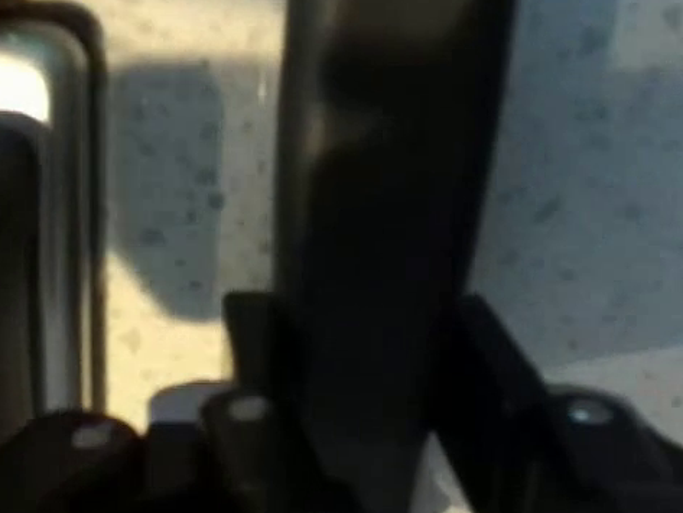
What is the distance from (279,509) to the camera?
0.101 metres

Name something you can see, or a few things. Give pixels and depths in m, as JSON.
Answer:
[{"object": "black utensil", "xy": [397, 31], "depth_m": 0.133}]

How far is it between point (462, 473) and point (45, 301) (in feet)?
0.222

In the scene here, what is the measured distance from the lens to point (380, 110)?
13.8cm

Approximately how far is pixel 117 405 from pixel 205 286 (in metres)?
0.028

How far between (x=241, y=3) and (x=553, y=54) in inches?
1.91

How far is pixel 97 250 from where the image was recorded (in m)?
0.172

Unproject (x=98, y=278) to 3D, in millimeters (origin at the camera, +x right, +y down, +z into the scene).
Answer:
(-41, 4, 174)

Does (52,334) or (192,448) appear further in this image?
(52,334)

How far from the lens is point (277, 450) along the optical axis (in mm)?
118

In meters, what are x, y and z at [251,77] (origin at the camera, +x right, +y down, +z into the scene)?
(-0.014, -0.028, 0.164)

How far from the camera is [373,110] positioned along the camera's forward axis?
0.451 feet

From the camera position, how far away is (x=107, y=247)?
0.173 m

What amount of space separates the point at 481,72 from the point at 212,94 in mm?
46

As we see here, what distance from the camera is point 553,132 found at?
0.175 metres

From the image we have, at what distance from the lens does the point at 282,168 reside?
0.143 m

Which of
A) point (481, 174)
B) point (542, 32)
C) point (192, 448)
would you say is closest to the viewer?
point (192, 448)

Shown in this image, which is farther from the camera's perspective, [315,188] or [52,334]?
[52,334]
